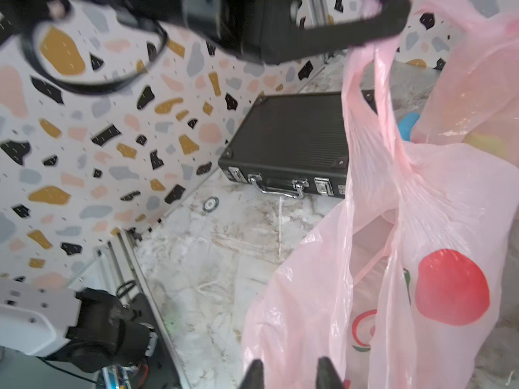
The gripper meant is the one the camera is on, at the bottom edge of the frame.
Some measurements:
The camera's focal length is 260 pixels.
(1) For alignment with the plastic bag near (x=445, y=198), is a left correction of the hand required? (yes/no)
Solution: no
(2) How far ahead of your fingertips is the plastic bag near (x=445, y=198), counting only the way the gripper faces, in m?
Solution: Depth-wise, along the approach, the plastic bag near (x=445, y=198) lies in front of the fingers by 0.108 m.
